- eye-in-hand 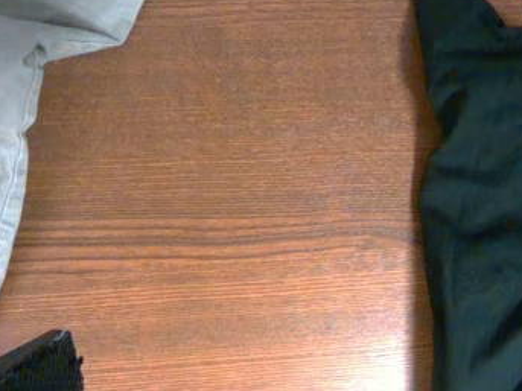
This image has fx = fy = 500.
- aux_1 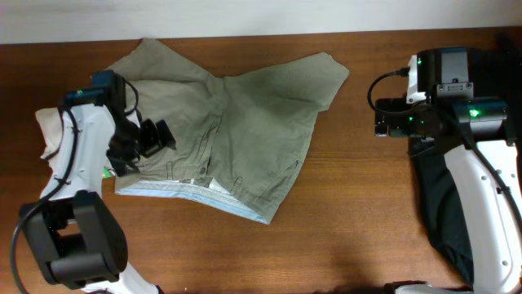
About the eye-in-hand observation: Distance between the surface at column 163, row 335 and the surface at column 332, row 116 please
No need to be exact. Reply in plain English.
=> It's about 196 mm.
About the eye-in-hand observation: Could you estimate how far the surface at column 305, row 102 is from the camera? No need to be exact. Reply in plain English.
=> I'd estimate 362 mm.
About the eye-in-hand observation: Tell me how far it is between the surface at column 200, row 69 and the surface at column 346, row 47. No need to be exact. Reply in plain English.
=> My estimate is 110 mm.
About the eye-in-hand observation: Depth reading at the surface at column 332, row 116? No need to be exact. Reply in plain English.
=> Estimated at 361 mm.
